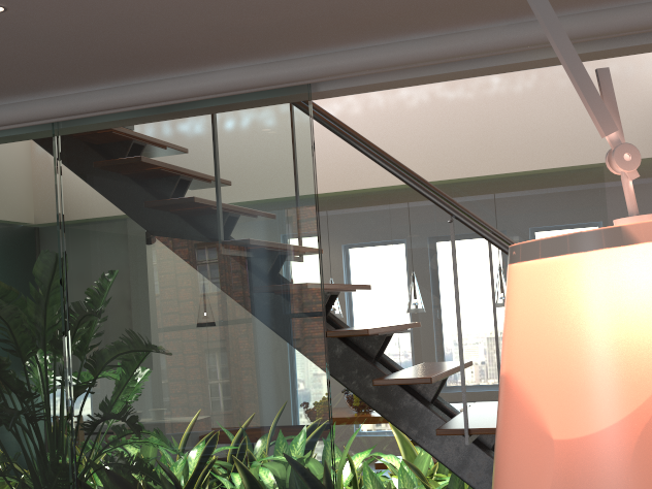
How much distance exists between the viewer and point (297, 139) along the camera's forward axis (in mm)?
2830

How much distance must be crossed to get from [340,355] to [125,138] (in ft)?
3.48

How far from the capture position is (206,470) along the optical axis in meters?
2.87

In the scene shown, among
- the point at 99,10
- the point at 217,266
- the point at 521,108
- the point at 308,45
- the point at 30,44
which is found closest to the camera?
the point at 99,10

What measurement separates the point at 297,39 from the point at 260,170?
461mm

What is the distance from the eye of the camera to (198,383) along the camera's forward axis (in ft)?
9.50

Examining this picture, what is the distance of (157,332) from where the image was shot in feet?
9.69

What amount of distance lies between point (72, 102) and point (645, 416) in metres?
2.62

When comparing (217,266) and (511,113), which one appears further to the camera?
(511,113)

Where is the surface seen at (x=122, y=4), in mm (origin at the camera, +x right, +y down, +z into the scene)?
(-490, -576, 2219)

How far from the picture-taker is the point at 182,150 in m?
2.96

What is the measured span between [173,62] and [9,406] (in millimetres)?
1319

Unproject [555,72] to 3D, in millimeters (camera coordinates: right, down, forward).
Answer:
(1221, -913, 4876)

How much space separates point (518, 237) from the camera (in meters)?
5.04

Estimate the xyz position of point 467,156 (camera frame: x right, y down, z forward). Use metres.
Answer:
(0.78, -0.48, 5.01)

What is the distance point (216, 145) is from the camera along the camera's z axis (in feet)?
9.57

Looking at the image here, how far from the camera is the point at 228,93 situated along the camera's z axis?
288 cm

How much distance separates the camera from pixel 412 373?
123 inches

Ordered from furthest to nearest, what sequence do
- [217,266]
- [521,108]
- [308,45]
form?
1. [521,108]
2. [217,266]
3. [308,45]

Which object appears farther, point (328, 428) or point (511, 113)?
point (511, 113)

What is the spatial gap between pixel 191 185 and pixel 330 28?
0.74 meters

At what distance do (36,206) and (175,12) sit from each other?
112 cm
